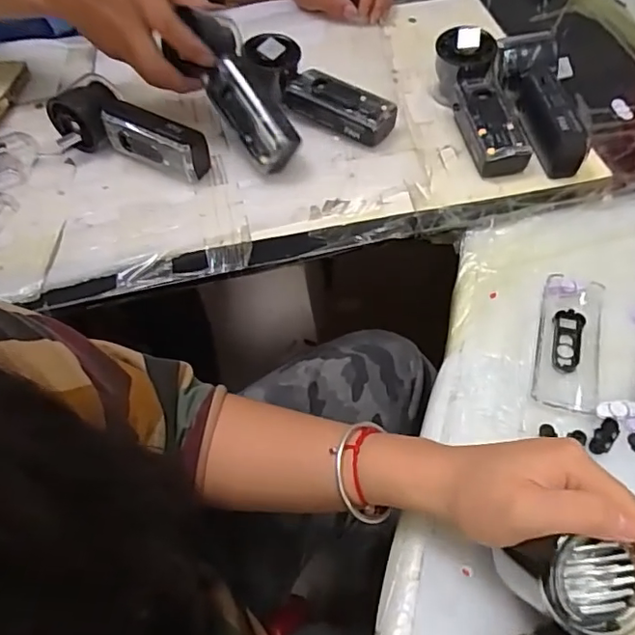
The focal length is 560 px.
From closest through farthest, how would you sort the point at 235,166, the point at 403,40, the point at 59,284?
the point at 59,284
the point at 235,166
the point at 403,40

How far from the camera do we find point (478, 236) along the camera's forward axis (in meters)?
0.478

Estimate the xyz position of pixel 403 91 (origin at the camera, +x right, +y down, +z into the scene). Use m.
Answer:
(0.093, -0.244, 0.601)

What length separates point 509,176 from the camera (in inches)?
20.02

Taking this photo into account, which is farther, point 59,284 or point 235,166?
point 235,166

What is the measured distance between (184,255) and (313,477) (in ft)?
0.748

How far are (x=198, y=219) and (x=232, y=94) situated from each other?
121 millimetres

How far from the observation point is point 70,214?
50.8 centimetres

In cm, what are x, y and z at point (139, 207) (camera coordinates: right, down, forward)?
(-16.1, -10.0, 50.5)

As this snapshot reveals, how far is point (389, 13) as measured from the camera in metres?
0.701

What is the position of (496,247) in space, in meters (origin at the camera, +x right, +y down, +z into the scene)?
(0.151, -0.059, 0.469)

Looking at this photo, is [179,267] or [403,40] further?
[403,40]

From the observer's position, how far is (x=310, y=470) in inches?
13.62

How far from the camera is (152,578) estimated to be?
280mm

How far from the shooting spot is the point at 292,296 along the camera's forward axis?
138.5 centimetres

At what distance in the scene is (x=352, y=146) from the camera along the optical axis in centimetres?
53.9

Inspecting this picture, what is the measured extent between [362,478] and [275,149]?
0.309 meters

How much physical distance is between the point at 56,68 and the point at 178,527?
2.002 feet

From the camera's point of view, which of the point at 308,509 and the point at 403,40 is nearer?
the point at 308,509

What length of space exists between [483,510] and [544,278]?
8.98 inches

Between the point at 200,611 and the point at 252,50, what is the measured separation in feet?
1.622

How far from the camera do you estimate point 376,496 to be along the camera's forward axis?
33.2 cm

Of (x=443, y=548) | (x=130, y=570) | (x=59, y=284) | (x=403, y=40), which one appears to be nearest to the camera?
(x=130, y=570)
